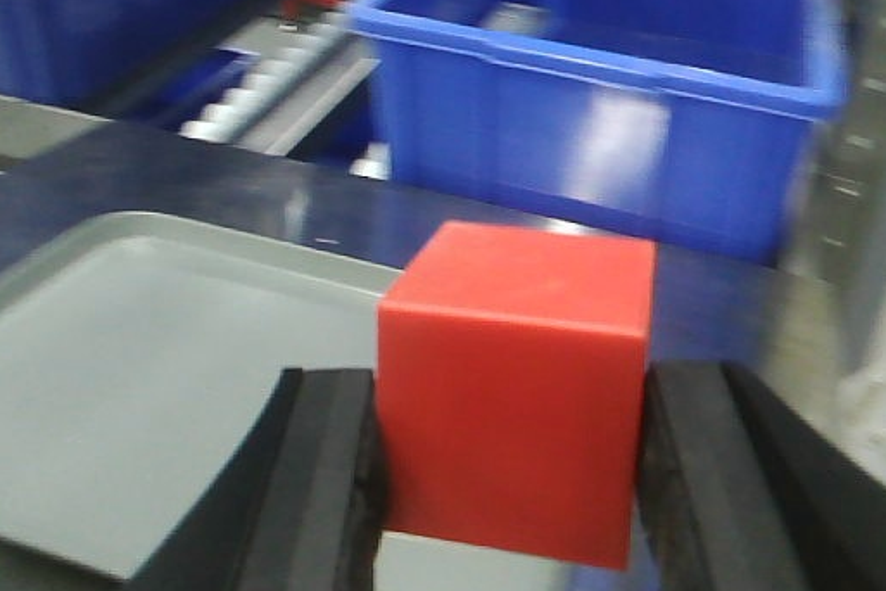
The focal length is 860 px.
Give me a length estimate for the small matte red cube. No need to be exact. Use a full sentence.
The overall length of the small matte red cube works out to 5cm.
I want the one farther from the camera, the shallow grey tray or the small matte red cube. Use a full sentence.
Comparing the shallow grey tray with the small matte red cube, the object at greater depth is the shallow grey tray.
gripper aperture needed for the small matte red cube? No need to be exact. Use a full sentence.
Width-wise, the small matte red cube comes in at 3cm.
